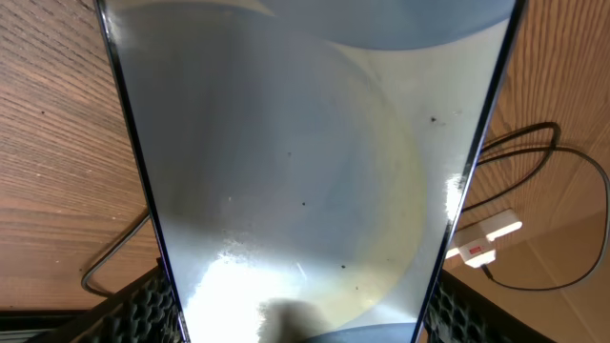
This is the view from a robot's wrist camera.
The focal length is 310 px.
Operator: I wonder if pixel (593, 84) is further away from the camera than pixel (471, 138).
Robot: yes
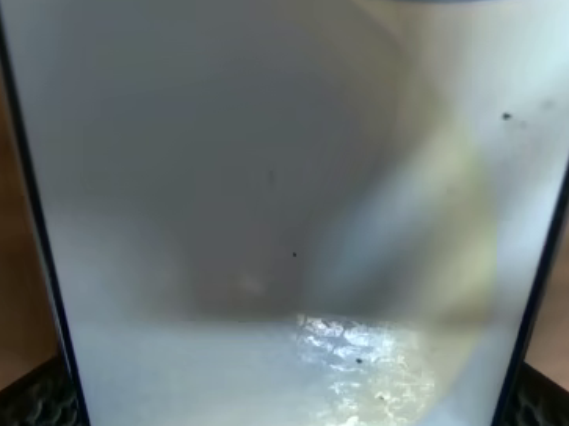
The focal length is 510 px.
Operator: I wonder if pixel (71, 368) is further away from the camera than pixel (339, 75).
Robot: yes
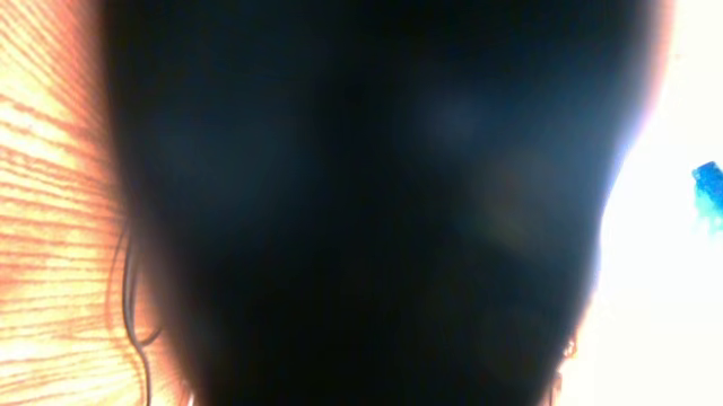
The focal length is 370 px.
Operator: I wonder if pixel (104, 347) is further away from the camera than pixel (63, 222).
Robot: yes
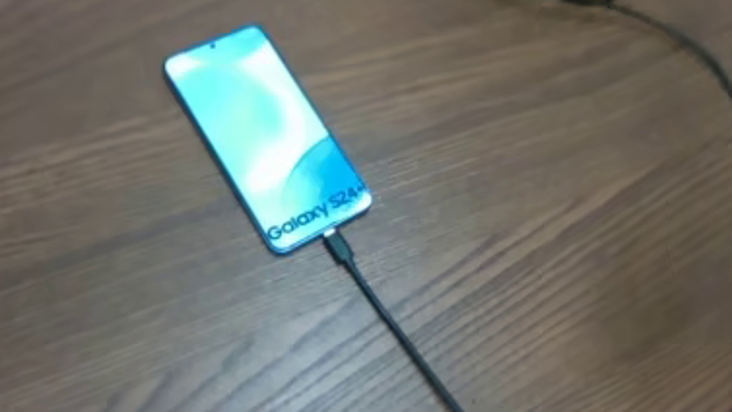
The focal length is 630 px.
Operator: I wonder if pixel (684, 191) is further away from the camera than pixel (503, 348).
Robot: yes
